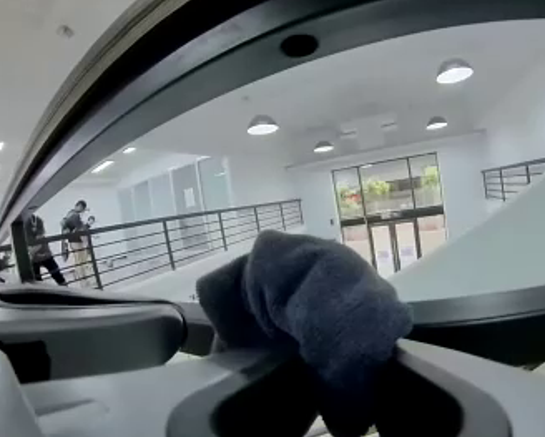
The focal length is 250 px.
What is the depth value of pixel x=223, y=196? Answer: Looks like 629.0 cm.
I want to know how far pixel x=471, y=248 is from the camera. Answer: Looks like 120.8 cm.
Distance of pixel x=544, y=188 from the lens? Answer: Around 92.0 cm.
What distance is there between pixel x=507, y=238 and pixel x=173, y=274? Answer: Estimated: 424.3 cm.
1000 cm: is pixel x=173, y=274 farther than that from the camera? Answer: Nope
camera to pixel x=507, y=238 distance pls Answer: It's roughly 107.3 cm from the lens.
